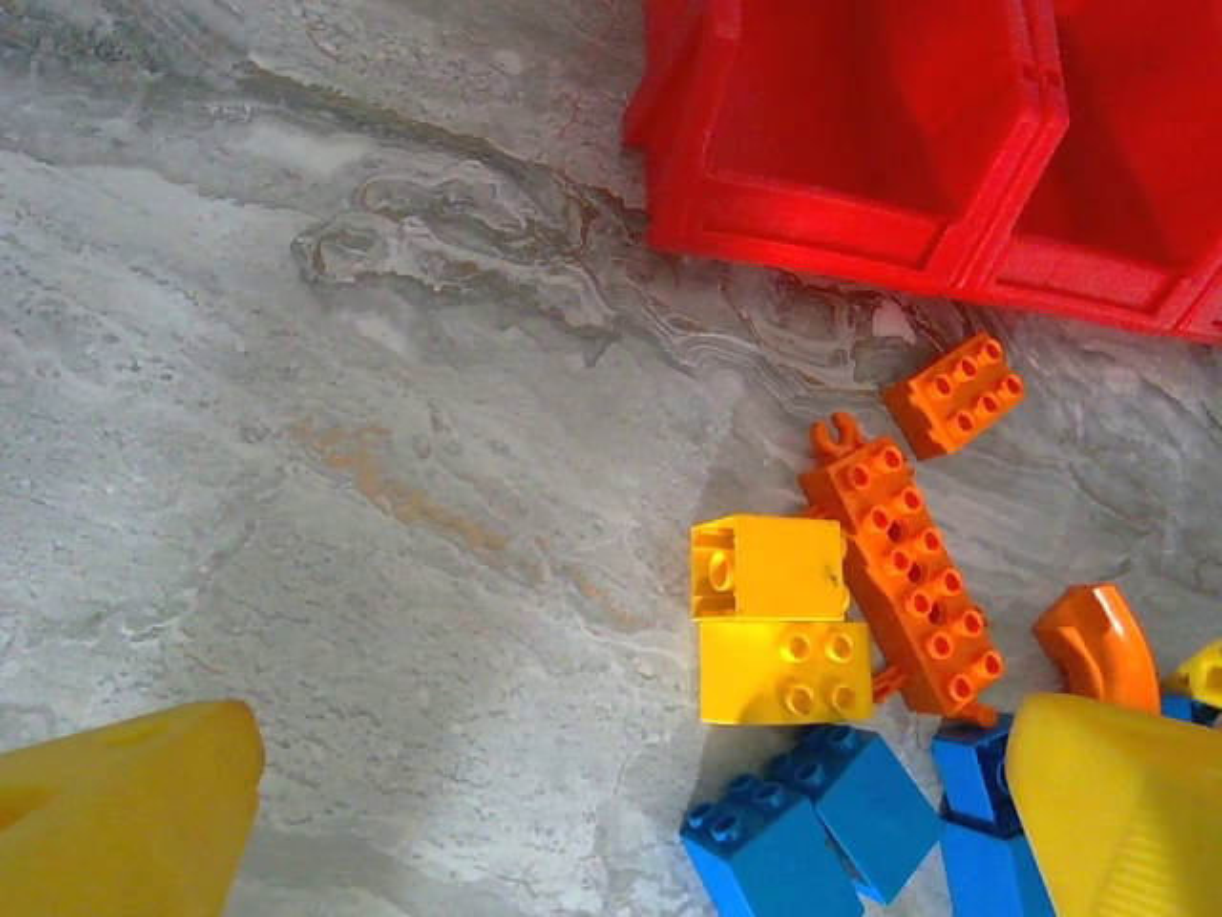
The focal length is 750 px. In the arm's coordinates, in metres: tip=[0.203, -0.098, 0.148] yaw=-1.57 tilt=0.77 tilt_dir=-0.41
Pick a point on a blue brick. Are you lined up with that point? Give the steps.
Blue brick: at (884, 826)
Spot straight below the gripper: (461, 688)
Error right in the image: about 0.123 m
Error up in the image: about -0.040 m
Image right, in the arm's axes = (cos(yaw), sin(yaw)) = (cos(-1.57), sin(-1.57)) = (0.001, -1.000)
Image up, in the arm's axes = (-sin(yaw), cos(yaw)) = (1.000, 0.001)
Move = error right * image right + error up * image up = 0.123 * (0.001, -1.000) + (-0.040) * (1.000, 0.001) = (-0.040, -0.123) m
Target = tip + move = (0.203, -0.098) + (-0.040, -0.123) = (0.163, -0.221) m
Distance to move = sqrt((-0.040)^2 + (-0.123)^2) = 0.129 m
Lined up (within 0.02 m)? 0.129 >= 0.02, so no
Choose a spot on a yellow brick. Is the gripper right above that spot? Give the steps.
Yellow brick: at (760, 568)
Spot straight below the gripper: (461, 688)
Error right in the image: about 0.083 m
Error up in the image: about 0.036 m
Image right, in the arm's axes = (cos(yaw), sin(yaw)) = (cos(-1.57), sin(-1.57)) = (0.001, -1.000)
Image up, in the arm's axes = (-sin(yaw), cos(yaw)) = (1.000, 0.001)
Move = error right * image right + error up * image up = 0.083 * (0.001, -1.000) + 0.036 * (1.000, 0.001) = (0.036, -0.083) m
Target = tip + move = (0.203, -0.098) + (0.036, -0.083) = (0.239, -0.181) m
Distance to move = sqrt(0.036^2 + (-0.083)^2) = 0.090 m
Lined up (within 0.02 m)? 0.090 >= 0.02, so no
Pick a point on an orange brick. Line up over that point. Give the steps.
Orange brick: at (957, 396)
Spot straight below the gripper: (461, 688)
Error right in the image: about 0.180 m
Error up in the image: about 0.106 m
Image right, in the arm's axes = (cos(yaw), sin(yaw)) = (cos(-1.57), sin(-1.57)) = (0.001, -1.000)
Image up, in the arm's axes = (-sin(yaw), cos(yaw)) = (1.000, 0.001)
Move = error right * image right + error up * image up = 0.180 * (0.001, -1.000) + 0.106 * (1.000, 0.001) = (0.106, -0.180) m
Target = tip + move = (0.203, -0.098) + (0.106, -0.180) = (0.309, -0.278) m
Distance to move = sqrt(0.106^2 + (-0.180)^2) = 0.209 m
Lined up to begin with (within 0.02 m)? 0.209 >= 0.02, so no
